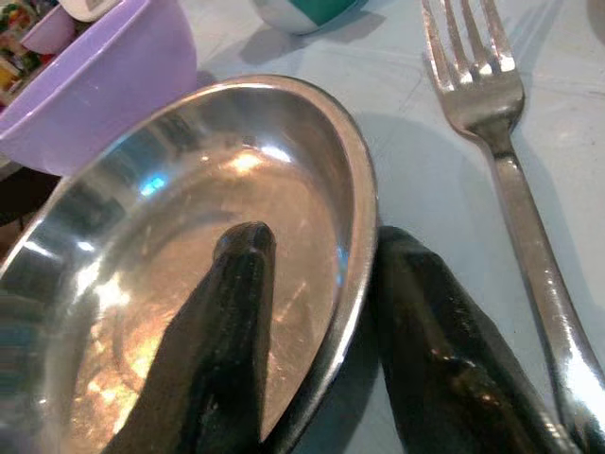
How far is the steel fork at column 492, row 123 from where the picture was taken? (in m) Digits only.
0.116
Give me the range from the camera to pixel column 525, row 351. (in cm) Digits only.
8.1
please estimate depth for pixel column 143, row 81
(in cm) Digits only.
19.1
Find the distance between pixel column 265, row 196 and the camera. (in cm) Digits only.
16.0
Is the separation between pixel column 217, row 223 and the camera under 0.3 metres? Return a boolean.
True
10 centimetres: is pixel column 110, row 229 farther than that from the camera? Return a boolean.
True
